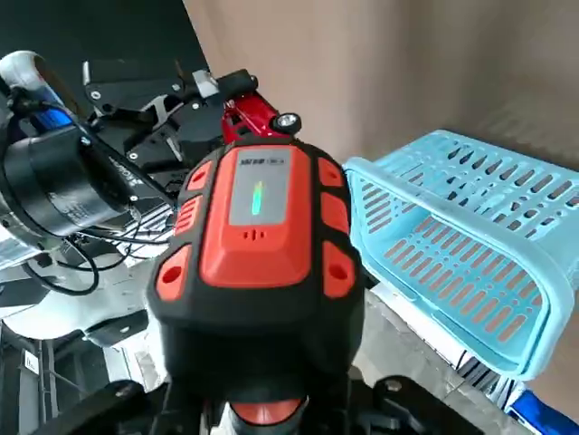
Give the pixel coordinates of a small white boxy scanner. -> No small white boxy scanner in this image.
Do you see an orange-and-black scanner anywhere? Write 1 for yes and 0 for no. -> 1
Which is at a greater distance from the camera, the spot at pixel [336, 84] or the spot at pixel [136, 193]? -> spot at pixel [336, 84]
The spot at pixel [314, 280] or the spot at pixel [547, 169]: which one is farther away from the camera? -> spot at pixel [547, 169]
